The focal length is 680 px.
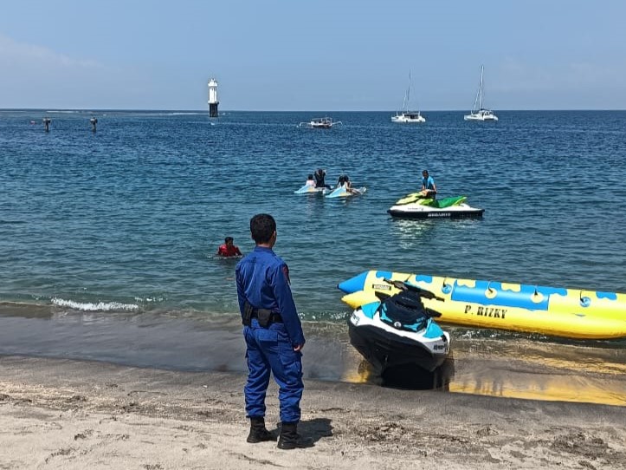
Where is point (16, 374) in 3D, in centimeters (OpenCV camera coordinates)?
(-399, 187, 897)

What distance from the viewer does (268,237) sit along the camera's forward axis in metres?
5.97

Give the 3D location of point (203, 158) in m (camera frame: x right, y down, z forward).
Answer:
(-8.32, -5.84, 51.36)

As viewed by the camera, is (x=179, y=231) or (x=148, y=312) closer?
(x=148, y=312)

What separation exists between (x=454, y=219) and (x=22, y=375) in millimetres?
17510

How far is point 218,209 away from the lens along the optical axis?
2640 cm

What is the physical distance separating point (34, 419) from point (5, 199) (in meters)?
23.2

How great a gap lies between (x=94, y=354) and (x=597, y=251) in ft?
46.9

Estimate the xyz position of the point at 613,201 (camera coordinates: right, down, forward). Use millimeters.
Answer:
(12422, -1380, 28397)

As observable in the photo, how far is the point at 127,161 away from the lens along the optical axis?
47.6 metres

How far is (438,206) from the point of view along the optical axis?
24.0 metres

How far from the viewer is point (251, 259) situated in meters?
5.94

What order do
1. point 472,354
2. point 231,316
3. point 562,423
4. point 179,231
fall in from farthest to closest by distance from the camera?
1. point 179,231
2. point 231,316
3. point 472,354
4. point 562,423

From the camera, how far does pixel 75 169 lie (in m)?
40.9

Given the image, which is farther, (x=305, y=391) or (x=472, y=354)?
(x=472, y=354)

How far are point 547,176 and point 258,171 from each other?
54.9 ft

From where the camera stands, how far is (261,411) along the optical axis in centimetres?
632

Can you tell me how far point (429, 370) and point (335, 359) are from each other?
168cm

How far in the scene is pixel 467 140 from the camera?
3101 inches

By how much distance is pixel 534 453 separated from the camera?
668 centimetres

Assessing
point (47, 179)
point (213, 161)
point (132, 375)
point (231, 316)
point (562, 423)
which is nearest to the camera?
point (562, 423)

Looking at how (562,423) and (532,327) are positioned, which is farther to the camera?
(532,327)

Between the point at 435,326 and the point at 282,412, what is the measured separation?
3.85 meters
